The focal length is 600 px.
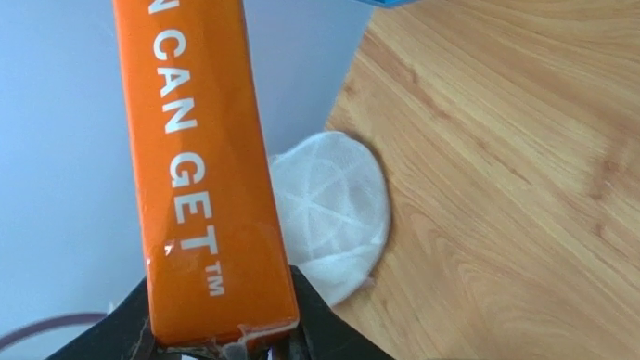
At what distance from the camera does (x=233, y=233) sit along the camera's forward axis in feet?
0.34

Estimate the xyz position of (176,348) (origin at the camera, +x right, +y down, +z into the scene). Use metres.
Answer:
(-0.025, 0.030, 0.102)

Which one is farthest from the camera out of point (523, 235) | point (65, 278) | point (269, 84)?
point (65, 278)

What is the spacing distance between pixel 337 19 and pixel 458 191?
260 millimetres

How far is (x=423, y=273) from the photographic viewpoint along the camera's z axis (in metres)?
0.50

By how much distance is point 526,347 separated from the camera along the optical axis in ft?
1.32

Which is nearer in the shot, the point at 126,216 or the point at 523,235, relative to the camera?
the point at 523,235

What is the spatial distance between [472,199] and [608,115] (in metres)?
0.11

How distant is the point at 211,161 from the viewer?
0.343ft

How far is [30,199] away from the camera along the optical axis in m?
0.65

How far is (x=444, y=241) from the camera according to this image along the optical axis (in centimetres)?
48.4

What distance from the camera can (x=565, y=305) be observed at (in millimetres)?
385

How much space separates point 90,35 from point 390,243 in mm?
361

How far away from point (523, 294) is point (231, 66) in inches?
13.77

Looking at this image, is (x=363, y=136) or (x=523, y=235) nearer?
(x=523, y=235)

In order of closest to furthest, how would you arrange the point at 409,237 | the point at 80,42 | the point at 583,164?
1. the point at 583,164
2. the point at 409,237
3. the point at 80,42

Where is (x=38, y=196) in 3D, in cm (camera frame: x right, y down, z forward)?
(-32.8, 1.8, 65.7)

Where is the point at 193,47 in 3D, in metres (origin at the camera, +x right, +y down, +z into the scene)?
(-0.023, -0.024, 0.109)

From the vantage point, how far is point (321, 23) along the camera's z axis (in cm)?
64.3

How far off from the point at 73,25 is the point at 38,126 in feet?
0.39

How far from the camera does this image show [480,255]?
45.1 centimetres

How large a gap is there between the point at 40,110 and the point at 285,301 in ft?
1.94

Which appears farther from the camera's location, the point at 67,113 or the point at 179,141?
the point at 67,113
